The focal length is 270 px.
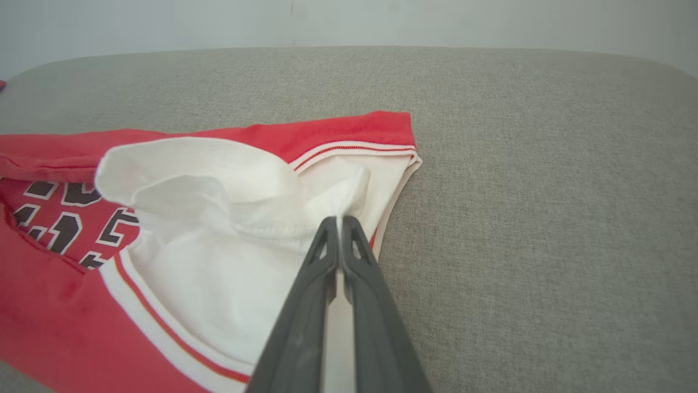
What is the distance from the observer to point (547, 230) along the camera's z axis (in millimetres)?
141

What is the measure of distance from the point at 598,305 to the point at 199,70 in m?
0.39

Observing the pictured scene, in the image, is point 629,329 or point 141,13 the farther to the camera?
point 141,13

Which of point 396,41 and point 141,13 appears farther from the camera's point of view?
point 141,13

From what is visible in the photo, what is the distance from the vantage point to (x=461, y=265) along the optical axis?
134 mm

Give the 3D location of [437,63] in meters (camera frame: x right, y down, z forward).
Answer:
(0.091, -0.132, 0.265)

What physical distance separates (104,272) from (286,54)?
0.28m

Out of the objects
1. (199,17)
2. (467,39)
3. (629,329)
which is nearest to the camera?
(629,329)

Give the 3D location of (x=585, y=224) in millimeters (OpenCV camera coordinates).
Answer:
(131, 16, 142)

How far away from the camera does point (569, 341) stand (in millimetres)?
111

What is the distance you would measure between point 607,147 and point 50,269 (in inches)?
14.04

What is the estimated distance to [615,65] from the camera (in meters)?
0.26

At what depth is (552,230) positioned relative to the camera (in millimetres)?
141

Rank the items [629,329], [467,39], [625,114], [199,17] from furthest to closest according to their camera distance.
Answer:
[199,17] > [467,39] > [625,114] > [629,329]

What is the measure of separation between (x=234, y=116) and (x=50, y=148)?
13.8cm

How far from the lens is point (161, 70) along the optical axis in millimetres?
309

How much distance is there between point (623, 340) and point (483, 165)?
4.26 inches

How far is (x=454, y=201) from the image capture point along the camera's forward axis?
0.15 m

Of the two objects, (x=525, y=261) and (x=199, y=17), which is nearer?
(x=525, y=261)

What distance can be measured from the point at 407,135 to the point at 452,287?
0.09 m

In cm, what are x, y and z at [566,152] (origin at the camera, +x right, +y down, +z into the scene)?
(14.8, -2.9, 17.5)

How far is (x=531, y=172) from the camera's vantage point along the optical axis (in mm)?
165

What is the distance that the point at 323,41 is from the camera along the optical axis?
1.602ft
